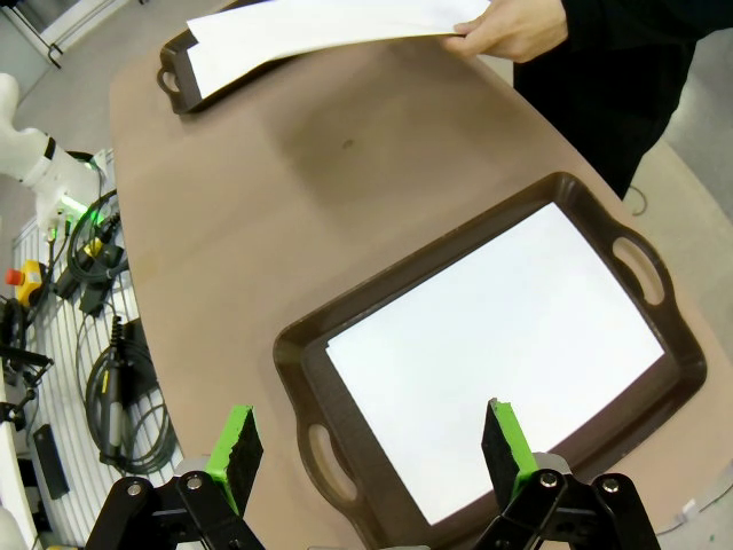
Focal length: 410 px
Prompt: Does the gap between the lens and the spot at pixel (203, 366) exceed 92 cm?
Options: Yes | No
Response: No

Prompt: Depth order question: does the spot at pixel (67, 332) come after the spot at pixel (632, 511) going away from the camera?
Options: Yes | No
Response: Yes

Prompt: How far is the spot at pixel (513, 306) from where the picture was taken?
Options: 41 cm | 82 cm
Response: 41 cm

Prompt: At what distance from the camera does the spot at pixel (592, 461) appear?
Options: 34 cm | 51 cm
Response: 34 cm

